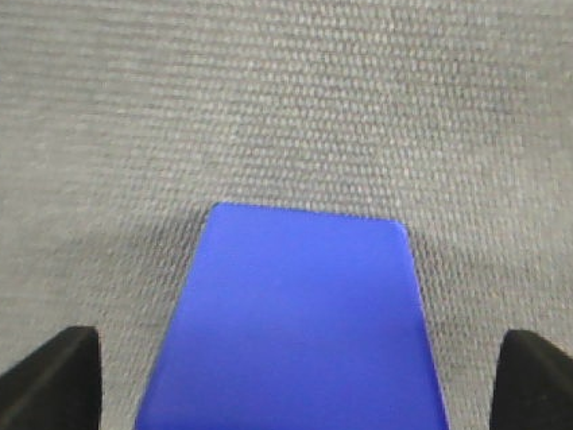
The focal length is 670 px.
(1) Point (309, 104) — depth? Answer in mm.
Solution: 141 mm
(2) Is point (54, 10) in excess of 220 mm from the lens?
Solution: no
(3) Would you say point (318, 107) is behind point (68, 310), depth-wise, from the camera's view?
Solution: no
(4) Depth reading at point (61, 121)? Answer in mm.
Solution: 149 mm
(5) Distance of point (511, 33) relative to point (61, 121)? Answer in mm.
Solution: 96 mm
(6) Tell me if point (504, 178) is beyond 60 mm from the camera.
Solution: yes
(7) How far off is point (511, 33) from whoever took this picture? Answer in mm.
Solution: 130 mm
